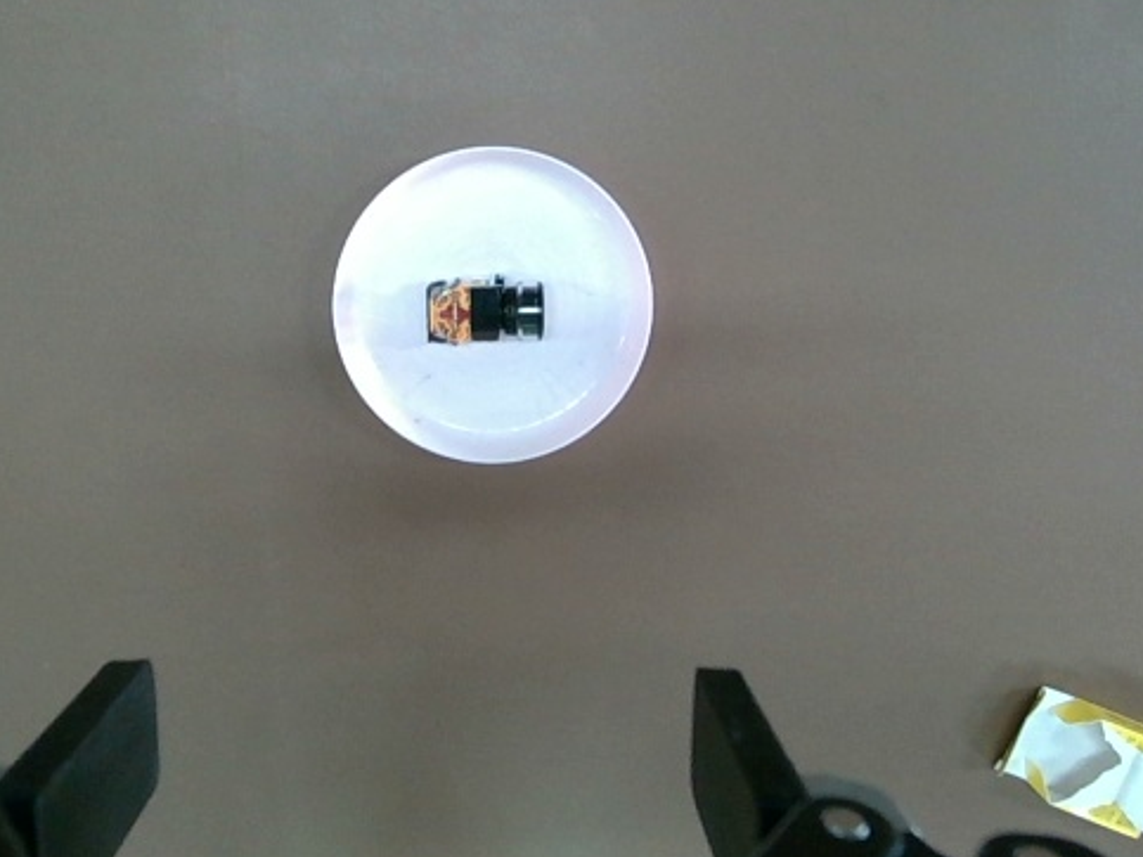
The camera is 546 mm above the work surface.
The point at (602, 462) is 0 mm above the work surface.
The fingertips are 397 mm off the work surface.
